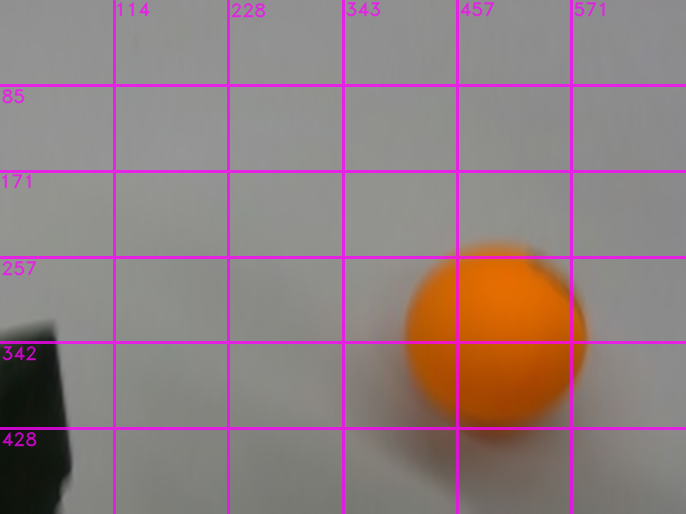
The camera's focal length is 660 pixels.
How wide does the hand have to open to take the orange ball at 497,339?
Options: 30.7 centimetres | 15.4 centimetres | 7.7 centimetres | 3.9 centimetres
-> 3.9 centimetres
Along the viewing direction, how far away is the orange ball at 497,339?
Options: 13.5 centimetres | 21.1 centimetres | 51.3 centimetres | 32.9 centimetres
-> 13.5 centimetres
